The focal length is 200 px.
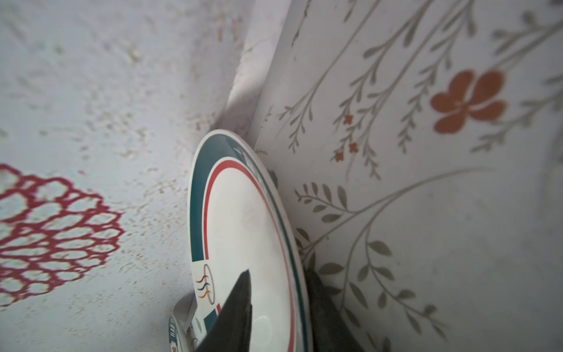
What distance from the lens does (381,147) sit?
68 mm

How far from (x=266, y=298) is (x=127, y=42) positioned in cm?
16.3

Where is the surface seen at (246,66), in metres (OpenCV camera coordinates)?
(-0.025, -0.073, 0.147)

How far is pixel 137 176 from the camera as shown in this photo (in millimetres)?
167

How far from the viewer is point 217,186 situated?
161 mm

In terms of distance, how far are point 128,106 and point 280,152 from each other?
108 millimetres

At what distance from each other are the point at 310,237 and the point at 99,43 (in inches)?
5.79

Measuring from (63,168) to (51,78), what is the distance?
6.1 cm

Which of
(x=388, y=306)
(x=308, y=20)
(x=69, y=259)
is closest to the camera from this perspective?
(x=388, y=306)

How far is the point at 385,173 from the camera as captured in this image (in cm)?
6.7

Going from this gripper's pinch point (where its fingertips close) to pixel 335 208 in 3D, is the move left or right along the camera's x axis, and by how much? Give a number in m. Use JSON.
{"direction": "right", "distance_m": 0.025}

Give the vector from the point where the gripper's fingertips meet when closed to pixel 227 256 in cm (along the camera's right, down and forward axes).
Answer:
(-4.3, 1.7, 7.2)

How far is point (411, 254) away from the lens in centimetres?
6.2

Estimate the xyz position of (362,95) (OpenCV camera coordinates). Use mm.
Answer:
(30, -26, 72)

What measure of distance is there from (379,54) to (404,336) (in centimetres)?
8.9

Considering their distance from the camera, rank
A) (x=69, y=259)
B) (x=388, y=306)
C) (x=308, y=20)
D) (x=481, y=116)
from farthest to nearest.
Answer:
(x=69, y=259) → (x=308, y=20) → (x=388, y=306) → (x=481, y=116)

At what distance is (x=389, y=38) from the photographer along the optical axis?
64 mm

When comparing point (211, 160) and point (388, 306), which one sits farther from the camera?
point (211, 160)

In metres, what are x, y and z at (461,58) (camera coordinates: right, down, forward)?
(0.047, -0.027, 0.051)

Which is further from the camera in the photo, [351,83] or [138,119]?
[138,119]

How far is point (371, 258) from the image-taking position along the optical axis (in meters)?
0.073

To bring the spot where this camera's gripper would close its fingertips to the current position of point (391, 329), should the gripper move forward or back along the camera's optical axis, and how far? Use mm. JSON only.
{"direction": "back", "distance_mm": 26}

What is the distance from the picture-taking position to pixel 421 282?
6.0 centimetres

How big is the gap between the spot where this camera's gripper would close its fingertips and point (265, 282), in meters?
0.034

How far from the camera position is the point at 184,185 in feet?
0.655

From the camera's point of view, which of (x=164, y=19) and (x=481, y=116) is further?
(x=164, y=19)

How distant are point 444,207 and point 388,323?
44 millimetres
